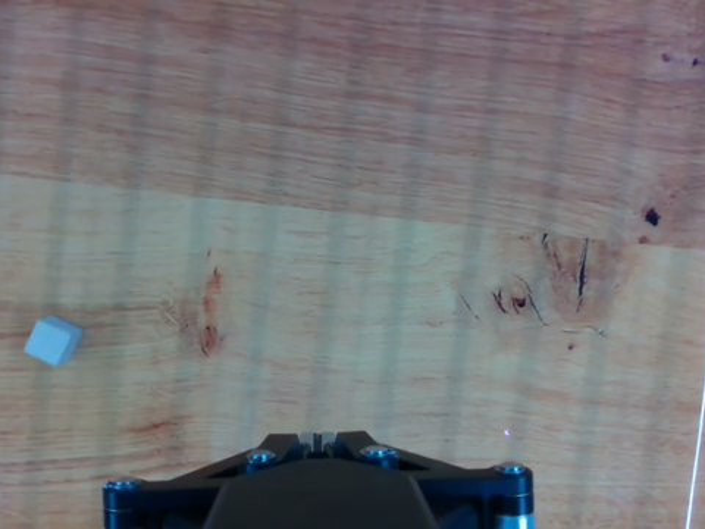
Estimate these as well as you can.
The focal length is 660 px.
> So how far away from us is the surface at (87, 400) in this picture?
385mm
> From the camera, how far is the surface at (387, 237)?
392mm
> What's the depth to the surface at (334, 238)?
390mm
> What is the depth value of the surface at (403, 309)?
394mm
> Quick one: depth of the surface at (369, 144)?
389mm
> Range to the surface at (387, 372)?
395mm
